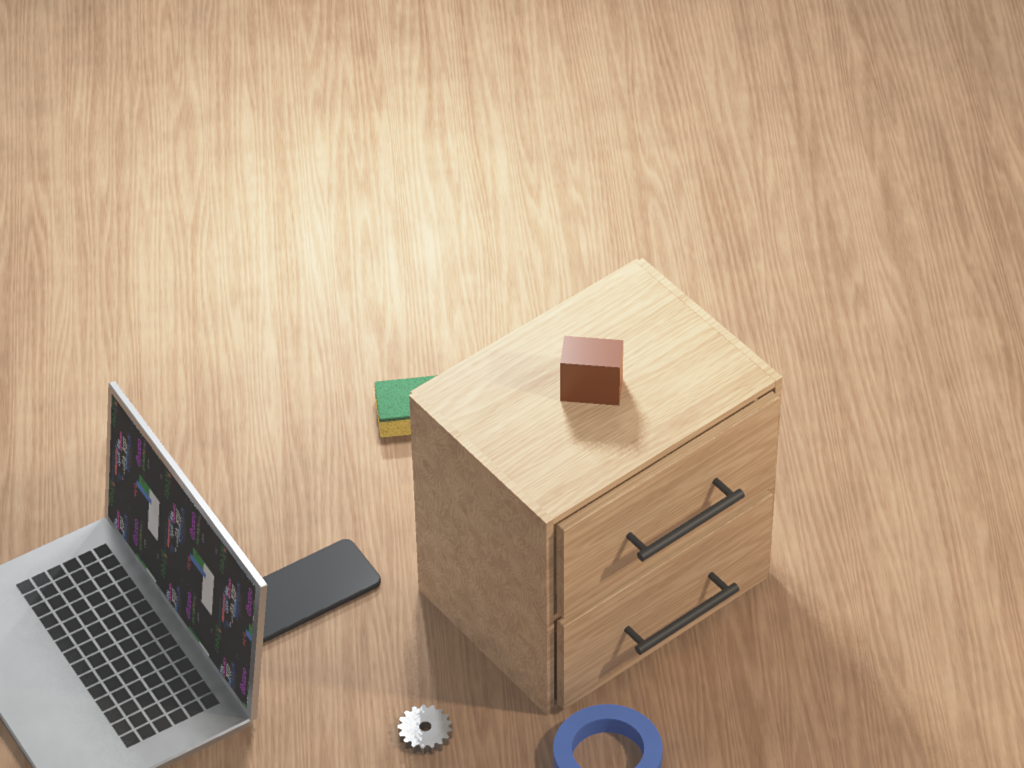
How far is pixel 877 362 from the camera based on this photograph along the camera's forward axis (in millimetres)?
4032

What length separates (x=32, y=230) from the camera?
13.767 ft

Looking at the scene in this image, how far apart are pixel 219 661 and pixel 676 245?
832 mm

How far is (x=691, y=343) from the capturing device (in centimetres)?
362.3

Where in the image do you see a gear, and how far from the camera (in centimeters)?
(425,738), 365.3 centimeters

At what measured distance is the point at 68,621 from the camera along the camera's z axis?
3.77 metres

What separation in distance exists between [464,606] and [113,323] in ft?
2.08

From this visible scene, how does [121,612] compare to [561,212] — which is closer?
[121,612]

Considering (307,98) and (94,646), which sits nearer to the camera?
(94,646)

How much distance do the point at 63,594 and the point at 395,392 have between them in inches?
17.84

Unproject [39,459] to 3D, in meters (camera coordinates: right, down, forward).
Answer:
(-0.537, 0.086, 3.944)

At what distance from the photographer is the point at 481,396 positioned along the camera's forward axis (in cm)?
357.5

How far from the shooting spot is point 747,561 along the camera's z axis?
147.57 inches

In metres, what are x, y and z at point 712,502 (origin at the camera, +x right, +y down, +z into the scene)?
(0.209, 0.124, 3.624)

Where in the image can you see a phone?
(316, 586)

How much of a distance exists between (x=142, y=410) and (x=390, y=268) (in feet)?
1.18

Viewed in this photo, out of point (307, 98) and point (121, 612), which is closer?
point (121, 612)

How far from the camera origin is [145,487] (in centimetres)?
372.9

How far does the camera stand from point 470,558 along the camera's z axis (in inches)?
143.76
